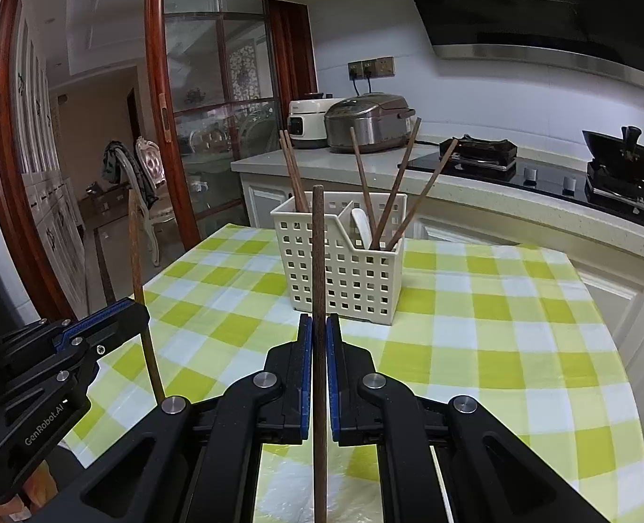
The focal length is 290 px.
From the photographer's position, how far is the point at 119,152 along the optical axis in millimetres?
1717

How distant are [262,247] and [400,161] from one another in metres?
0.487

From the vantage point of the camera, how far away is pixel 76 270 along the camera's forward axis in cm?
182.4

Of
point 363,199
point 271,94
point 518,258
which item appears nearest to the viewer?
point 363,199

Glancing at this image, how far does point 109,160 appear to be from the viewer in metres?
1.728

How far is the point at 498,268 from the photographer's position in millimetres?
436

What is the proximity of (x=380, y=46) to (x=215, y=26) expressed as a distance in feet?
2.627

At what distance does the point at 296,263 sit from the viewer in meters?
0.362

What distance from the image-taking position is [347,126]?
92.1 cm

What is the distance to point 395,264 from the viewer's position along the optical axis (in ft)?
1.032

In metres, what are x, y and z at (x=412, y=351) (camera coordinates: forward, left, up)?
(0.317, -0.106, -0.105)

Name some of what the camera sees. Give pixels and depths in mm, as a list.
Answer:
- cream slotted utensil basket [344,267]: 337 mm
- white spoon [363,227]: 362 mm

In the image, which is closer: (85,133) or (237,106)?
(237,106)

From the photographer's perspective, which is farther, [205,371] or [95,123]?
[95,123]

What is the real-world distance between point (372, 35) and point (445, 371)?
4.526ft

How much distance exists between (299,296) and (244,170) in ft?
2.930

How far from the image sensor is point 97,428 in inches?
8.88

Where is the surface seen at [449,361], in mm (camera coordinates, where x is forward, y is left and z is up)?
(295, -144, -114)
